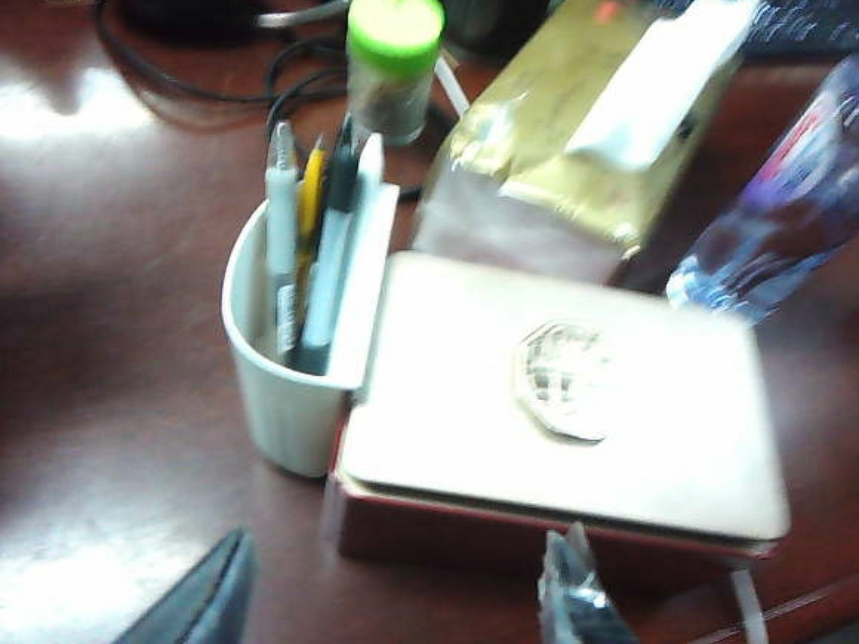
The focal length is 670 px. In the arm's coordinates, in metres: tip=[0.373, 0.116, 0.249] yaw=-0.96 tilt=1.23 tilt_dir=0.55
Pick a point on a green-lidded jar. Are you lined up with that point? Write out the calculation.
Green-lidded jar: pixel (396, 18)
Where the gripper would land if lowered straight down: below the picture
Offset right in the picture ≈ -0.016 m
Offset up in the picture ≈ 0.308 m
Picture right, in the arm's axes = (cos(yaw), sin(yaw)) = (cos(-0.96), sin(-0.96)) = (0.574, -0.819)
Picture up, in the arm's axes = (-sin(yaw), cos(yaw)) = (0.819, 0.574)
Move = offset right × picture right + offset up × picture up = -0.016 × (0.574, -0.819) + 0.308 × (0.819, 0.574) = (0.243, 0.190) m
New position = tip + move = (0.373, 0.116) + (0.243, 0.190) = (0.616, 0.306) m
Length of the move = √(0.243² + 0.190²) = 0.308 m
Lined up (within 0.02 m)? 0.308 ≥ 0.02, so no
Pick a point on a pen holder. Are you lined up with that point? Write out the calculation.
Pen holder: pixel (293, 407)
Where the gripper would land if lowered straight down: below the picture
Offset right in the picture ≈ -0.032 m
Offset up in the picture ≈ 0.082 m
Picture right, in the arm's axes = (cos(yaw), sin(yaw)) = (cos(-0.96), sin(-0.96)) = (0.574, -0.819)
Picture up, in the arm's axes = (-sin(yaw), cos(yaw)) = (0.819, 0.574)
Move = offset right × picture right + offset up × picture up = -0.032 × (0.574, -0.819) + 0.082 × (0.819, 0.574) = (0.049, 0.073) m
New position = tip + move = (0.373, 0.116) + (0.049, 0.073) = (0.422, 0.189) m
Length of the move = √(0.049² + 0.073²) = 0.088 m
Lined up (within 0.02 m)? 0.088 ≥ 0.02, so no
